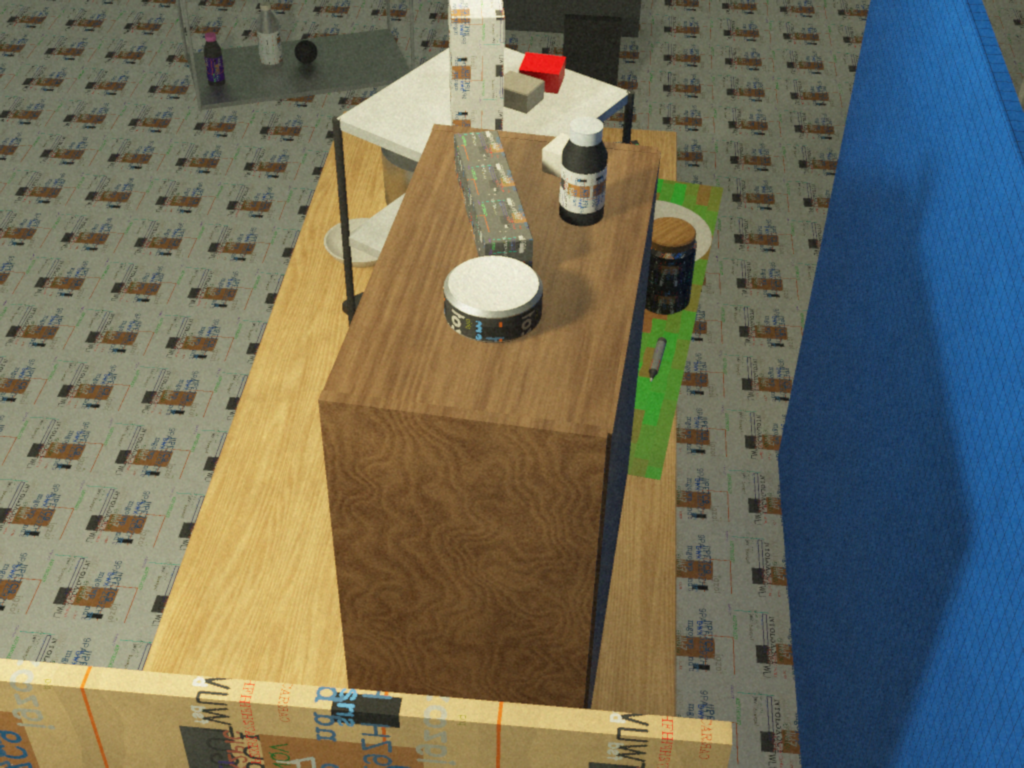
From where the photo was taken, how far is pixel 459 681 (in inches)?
51.98

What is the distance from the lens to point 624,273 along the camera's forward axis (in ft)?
4.061

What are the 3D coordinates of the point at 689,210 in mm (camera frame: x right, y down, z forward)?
(272, -266, 2092)

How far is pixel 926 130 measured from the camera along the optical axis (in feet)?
5.553

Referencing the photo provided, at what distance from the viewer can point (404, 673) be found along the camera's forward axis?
132.7 centimetres

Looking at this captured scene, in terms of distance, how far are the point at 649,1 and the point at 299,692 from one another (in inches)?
143.50

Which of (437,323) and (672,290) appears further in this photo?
(672,290)

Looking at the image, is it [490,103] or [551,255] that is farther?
[490,103]

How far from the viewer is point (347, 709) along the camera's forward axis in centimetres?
103.5

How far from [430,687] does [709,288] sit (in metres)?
2.029

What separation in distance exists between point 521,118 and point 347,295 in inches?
13.64

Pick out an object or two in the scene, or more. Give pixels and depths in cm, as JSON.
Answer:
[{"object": "jar", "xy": [671, 266], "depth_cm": 186.9}]

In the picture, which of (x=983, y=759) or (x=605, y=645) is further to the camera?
(x=605, y=645)

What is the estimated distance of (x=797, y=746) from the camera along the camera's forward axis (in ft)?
7.483

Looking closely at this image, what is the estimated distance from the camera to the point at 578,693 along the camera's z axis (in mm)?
1300

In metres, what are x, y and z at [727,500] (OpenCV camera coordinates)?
(0.426, 0.230, 2.703)

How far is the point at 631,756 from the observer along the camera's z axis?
3.411 feet

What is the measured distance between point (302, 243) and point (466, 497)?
989 mm
